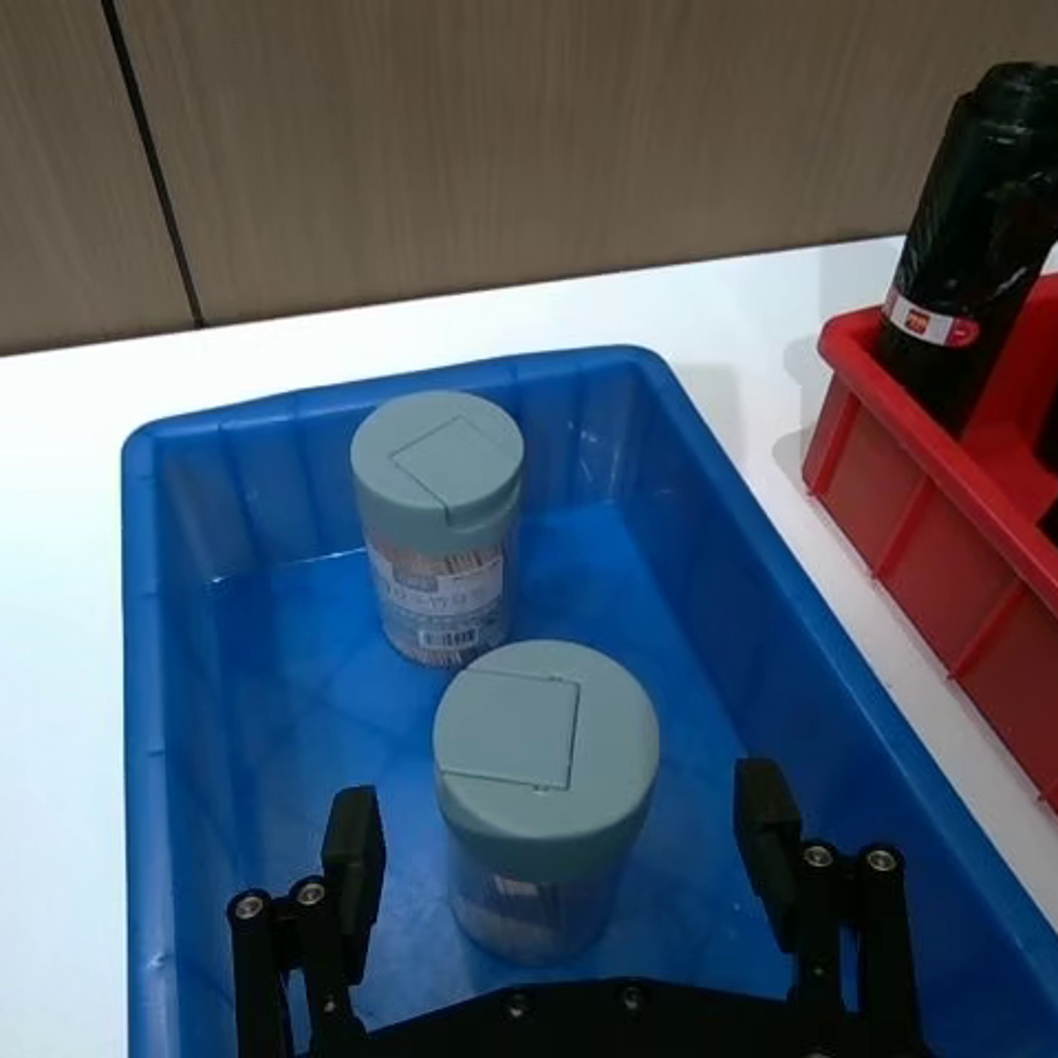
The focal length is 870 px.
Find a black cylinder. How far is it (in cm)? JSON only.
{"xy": [1015, 155], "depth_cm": 23.9}
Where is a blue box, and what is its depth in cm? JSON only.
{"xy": [270, 699], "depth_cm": 27.2}
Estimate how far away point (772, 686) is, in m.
0.244
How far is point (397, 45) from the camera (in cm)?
35.5
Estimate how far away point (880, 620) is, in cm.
31.4
